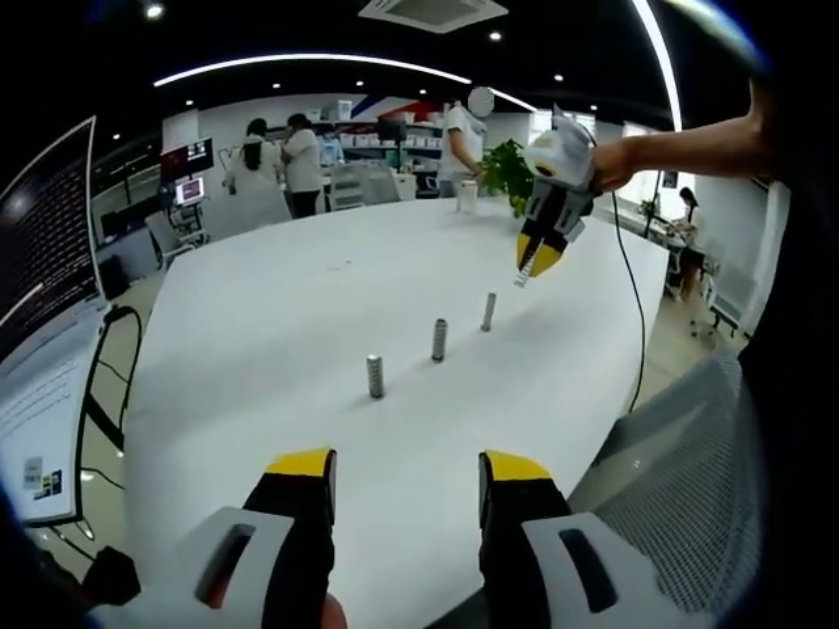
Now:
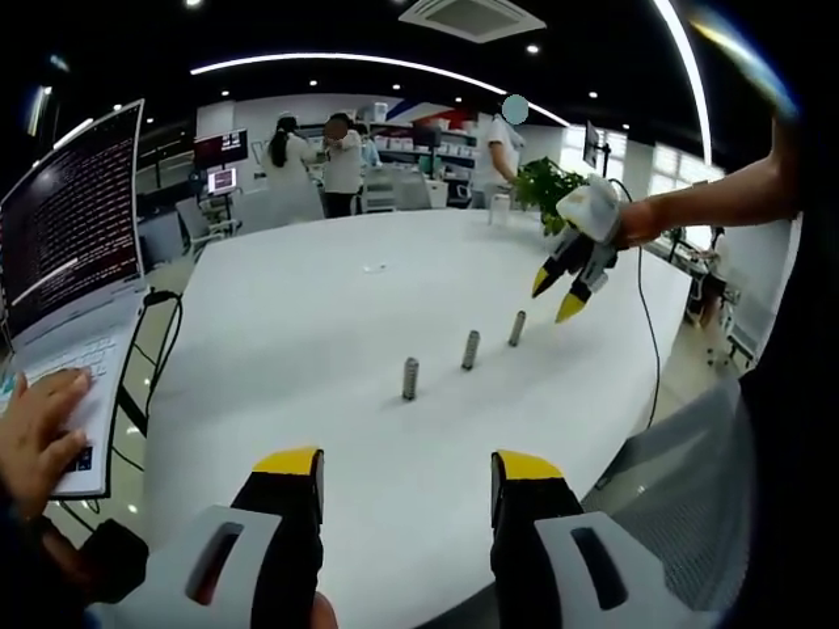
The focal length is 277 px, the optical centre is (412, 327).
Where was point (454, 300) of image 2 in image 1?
[422, 290]
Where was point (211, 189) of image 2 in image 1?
[180, 200]
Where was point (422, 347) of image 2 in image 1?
[390, 343]
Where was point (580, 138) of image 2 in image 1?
[547, 121]
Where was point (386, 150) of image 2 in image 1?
[352, 147]
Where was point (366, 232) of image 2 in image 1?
[333, 229]
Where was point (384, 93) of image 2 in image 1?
[348, 91]
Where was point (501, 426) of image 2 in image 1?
[477, 420]
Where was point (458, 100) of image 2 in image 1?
[422, 92]
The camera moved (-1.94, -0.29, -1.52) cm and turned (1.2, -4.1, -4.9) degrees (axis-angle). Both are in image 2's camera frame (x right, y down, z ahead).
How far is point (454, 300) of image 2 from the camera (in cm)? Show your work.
Same point in image 1: (422, 290)
Lens distortion: small
Corrected for the turn = (422, 290) rotated by (-1.2, 4.1, 4.9) degrees = (445, 298)
Shift in x = 445 - 454 = -9 px, too small to triangulate
Depth by eye ~ 52.1 cm
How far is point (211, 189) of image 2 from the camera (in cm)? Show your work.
Same point in image 1: (180, 200)
Lens distortion: too large to triangulate
Depth by eye ~ 228.2 cm
